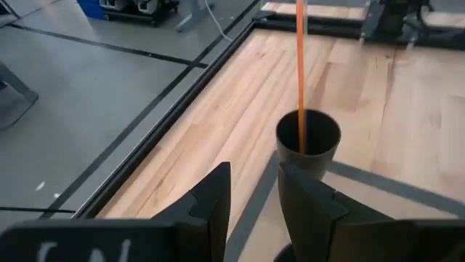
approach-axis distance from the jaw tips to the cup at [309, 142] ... 21.0 centimeters.
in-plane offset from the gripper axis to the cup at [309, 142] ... Right: 9.4 centimeters, then down: 6.9 centimeters.
